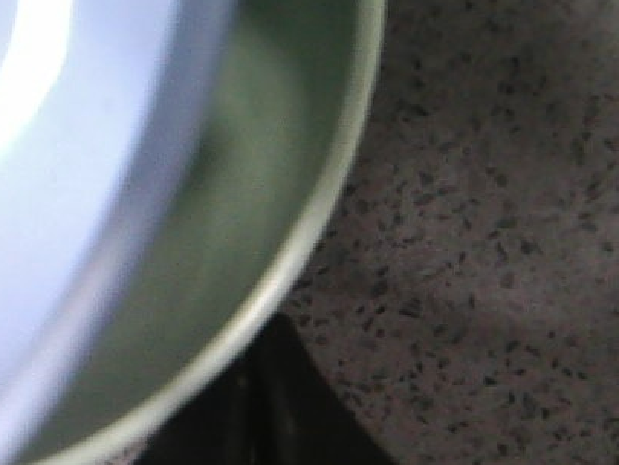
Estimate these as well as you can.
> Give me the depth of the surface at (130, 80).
about 12.9 cm
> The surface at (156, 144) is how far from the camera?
about 10.3 cm
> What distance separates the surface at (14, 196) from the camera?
about 13.5 cm
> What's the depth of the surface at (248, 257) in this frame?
about 11.2 cm
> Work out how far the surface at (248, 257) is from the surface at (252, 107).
about 2.9 cm
